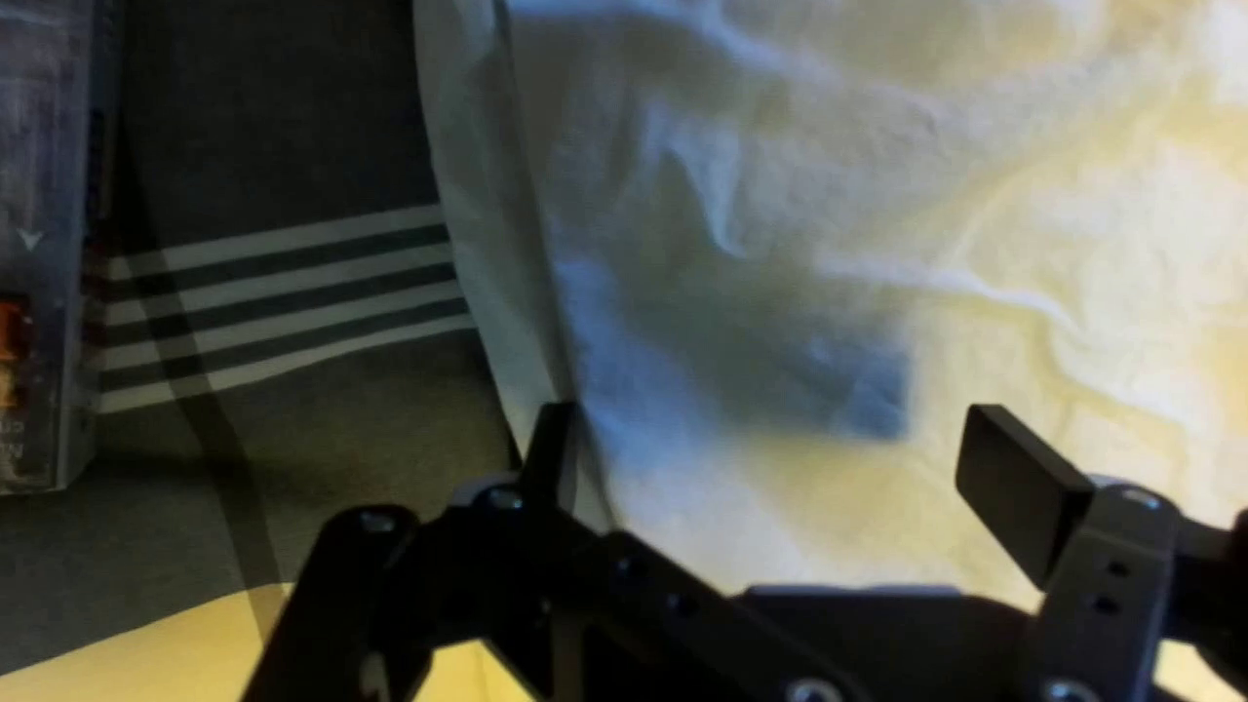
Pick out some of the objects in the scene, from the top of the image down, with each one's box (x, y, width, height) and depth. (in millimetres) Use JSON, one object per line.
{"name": "white cloth", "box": [424, 0, 824, 606], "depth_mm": 155}
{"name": "clear plastic box", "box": [0, 0, 121, 493], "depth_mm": 146}

